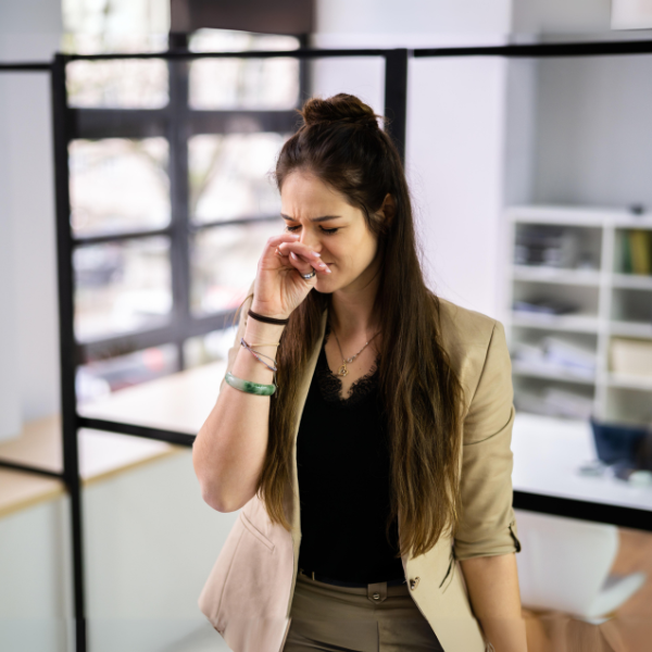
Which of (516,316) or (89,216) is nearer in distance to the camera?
(89,216)

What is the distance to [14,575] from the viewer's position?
2.26m

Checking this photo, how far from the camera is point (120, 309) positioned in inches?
130

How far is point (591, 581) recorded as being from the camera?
1790 mm

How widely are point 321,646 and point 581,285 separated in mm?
4683

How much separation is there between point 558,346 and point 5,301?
3864 millimetres

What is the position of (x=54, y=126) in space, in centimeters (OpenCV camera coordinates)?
(-73, -54, 196)

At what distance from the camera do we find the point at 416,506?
107 cm

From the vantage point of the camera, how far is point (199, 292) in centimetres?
362

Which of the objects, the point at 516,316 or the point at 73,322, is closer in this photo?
the point at 73,322

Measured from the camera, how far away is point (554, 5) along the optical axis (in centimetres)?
374

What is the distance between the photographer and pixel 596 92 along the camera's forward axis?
214 inches

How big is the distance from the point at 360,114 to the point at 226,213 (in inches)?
106

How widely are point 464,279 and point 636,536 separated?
309 centimetres

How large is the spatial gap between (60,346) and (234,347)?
1.10 metres

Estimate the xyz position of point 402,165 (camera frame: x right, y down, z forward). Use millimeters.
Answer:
(119, -248, 1129)

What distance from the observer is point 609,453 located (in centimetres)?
290

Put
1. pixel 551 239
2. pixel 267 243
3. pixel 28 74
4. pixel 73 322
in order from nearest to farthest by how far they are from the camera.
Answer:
1. pixel 267 243
2. pixel 73 322
3. pixel 28 74
4. pixel 551 239

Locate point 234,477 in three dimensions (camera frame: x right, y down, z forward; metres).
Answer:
(-0.14, 0.23, 1.08)

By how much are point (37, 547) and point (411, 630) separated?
1.58 m

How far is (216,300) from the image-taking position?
12.1 ft

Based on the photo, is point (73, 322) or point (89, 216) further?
point (89, 216)

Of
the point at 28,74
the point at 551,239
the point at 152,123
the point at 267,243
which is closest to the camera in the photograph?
the point at 267,243
